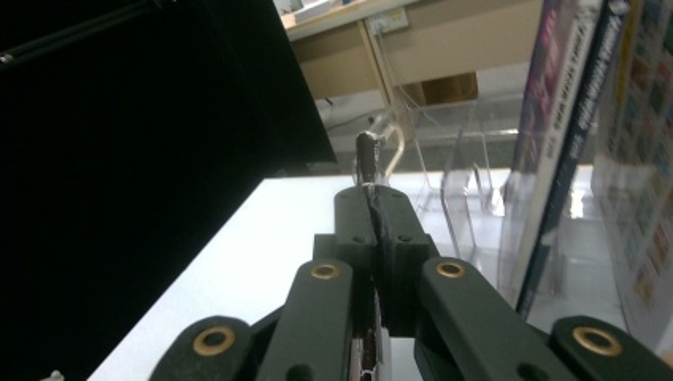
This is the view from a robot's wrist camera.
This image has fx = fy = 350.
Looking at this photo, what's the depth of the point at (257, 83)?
1.482 m.

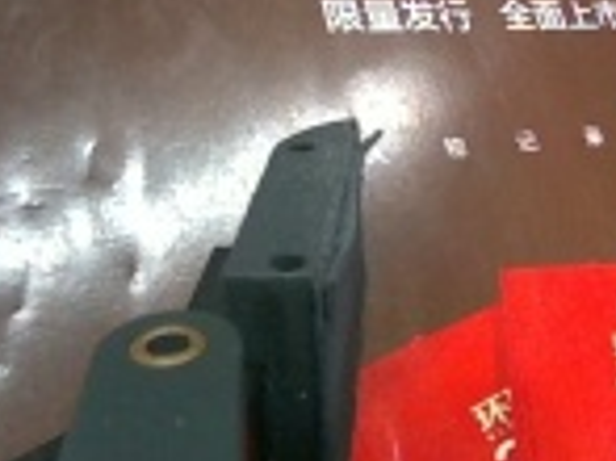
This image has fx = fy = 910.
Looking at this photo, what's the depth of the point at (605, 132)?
0.140 m.

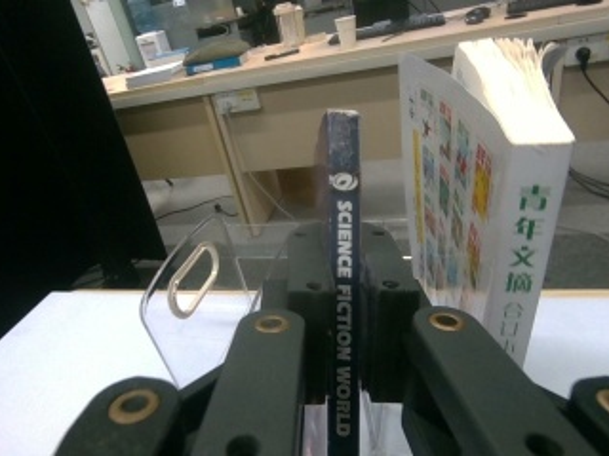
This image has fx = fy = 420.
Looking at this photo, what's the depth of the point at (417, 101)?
0.261 m.

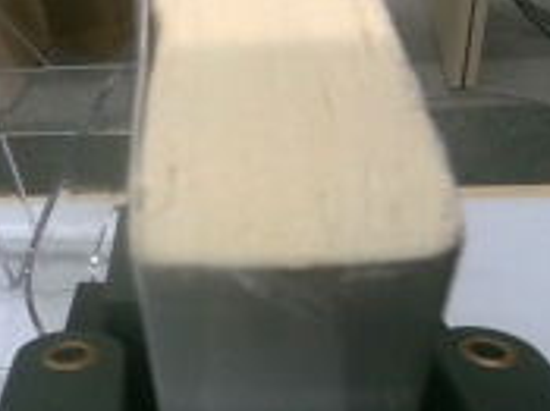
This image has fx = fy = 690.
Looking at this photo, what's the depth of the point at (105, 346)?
0.072 m.

